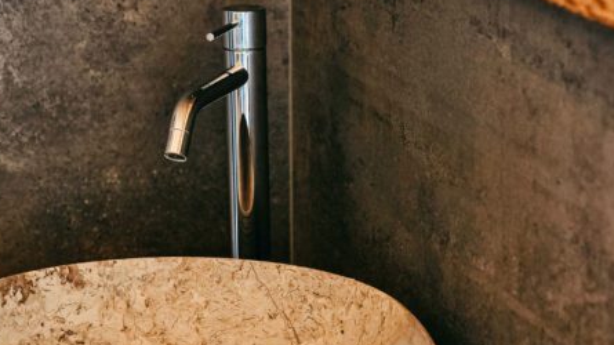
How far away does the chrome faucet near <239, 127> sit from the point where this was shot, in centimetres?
It's about 198.6cm away.
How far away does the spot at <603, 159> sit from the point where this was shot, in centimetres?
It's about 156.9cm away.
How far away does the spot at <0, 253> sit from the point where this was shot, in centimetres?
It's about 212.3cm away.
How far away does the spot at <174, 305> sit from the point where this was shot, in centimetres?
It's about 190.8cm away.
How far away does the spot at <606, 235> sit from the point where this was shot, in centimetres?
It's about 157.3cm away.
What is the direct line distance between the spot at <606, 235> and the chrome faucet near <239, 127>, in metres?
About 0.486m.
